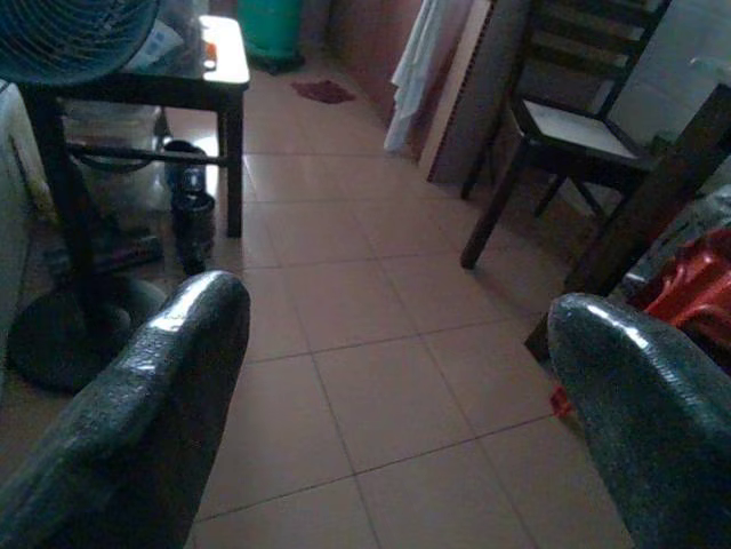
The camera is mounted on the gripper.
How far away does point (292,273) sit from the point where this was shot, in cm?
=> ~116.6 centimeters
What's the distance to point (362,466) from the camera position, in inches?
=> ~34.0 inches
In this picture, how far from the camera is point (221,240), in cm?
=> ~119.4 centimeters
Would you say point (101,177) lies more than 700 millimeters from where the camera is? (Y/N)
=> Y
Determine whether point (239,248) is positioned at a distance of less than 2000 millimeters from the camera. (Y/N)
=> Y
